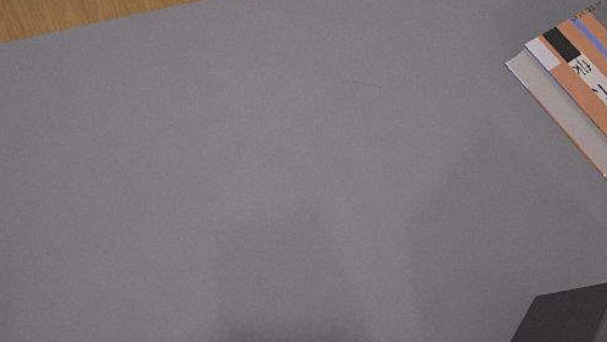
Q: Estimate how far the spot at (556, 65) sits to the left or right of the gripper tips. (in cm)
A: right by 18.6 centimeters
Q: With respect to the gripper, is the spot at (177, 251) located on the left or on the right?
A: left
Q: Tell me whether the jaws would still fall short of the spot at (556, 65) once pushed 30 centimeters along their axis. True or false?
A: false
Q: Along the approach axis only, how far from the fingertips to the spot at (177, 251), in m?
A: 0.105 meters
